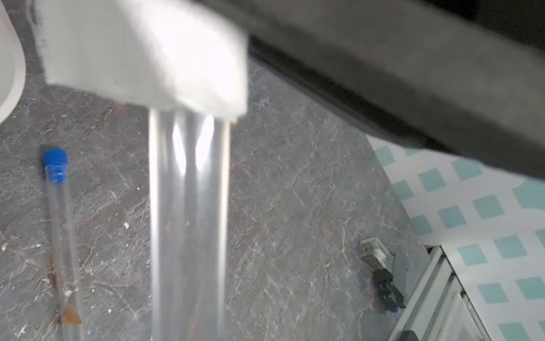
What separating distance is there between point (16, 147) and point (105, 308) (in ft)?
0.393

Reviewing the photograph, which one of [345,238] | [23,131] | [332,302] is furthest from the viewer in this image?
[345,238]

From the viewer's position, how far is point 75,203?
0.811 feet

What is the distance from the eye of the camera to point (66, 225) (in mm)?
238

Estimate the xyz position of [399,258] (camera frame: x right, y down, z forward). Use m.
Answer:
(0.154, 0.105, 0.550)

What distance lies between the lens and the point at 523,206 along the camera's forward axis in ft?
2.065

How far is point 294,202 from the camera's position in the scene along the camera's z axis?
1.470 feet

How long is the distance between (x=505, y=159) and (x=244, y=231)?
1.051 ft

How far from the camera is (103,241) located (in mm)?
255

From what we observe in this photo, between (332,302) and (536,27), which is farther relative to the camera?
(332,302)

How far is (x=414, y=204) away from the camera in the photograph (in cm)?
69.4

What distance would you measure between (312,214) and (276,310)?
5.15 inches

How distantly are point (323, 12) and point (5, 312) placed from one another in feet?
0.766

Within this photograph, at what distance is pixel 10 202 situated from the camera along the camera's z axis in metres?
0.214

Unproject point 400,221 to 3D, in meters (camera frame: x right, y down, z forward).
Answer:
(0.178, 0.069, 0.629)

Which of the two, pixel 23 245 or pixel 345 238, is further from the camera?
pixel 345 238

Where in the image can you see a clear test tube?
(187, 233)

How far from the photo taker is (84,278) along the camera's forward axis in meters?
0.236
